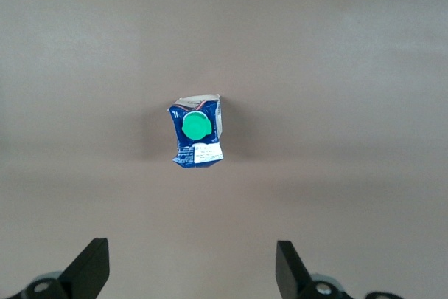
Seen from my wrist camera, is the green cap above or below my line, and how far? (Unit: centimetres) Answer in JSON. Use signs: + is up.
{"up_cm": 6.3}
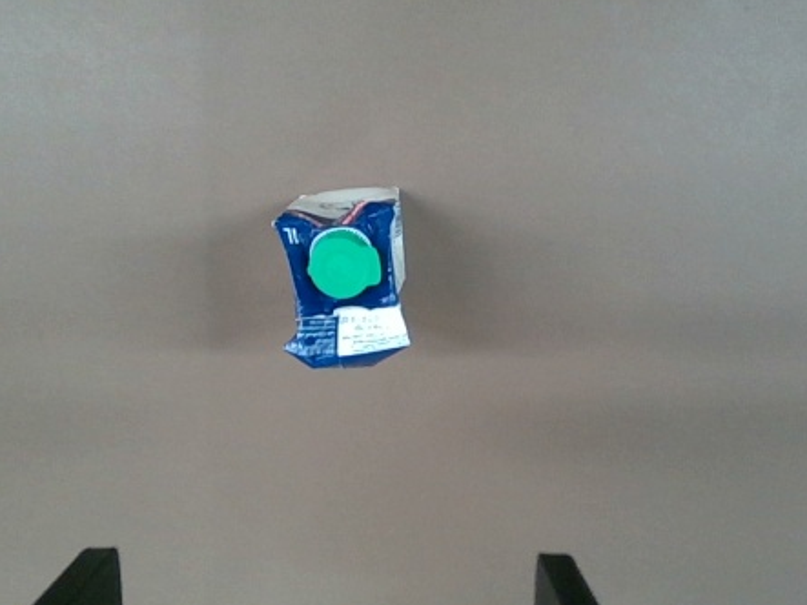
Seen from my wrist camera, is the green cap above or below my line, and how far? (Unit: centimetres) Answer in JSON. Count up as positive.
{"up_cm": 6.7}
